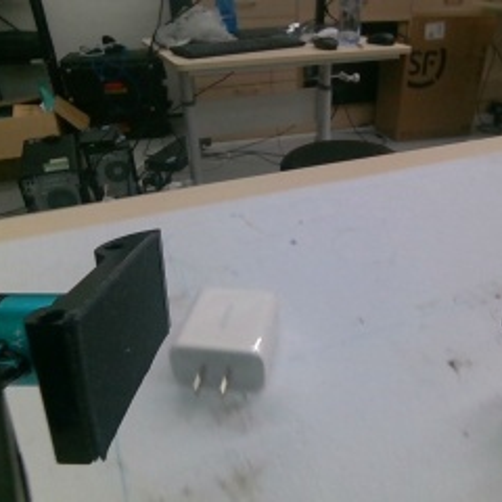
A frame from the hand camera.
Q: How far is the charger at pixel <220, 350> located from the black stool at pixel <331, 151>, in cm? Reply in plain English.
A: They're about 104.9 centimeters apart.
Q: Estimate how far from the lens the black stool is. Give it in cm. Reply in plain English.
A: Estimated at 120.7 centimeters.
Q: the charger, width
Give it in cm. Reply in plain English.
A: Approximately 4.6 centimeters.
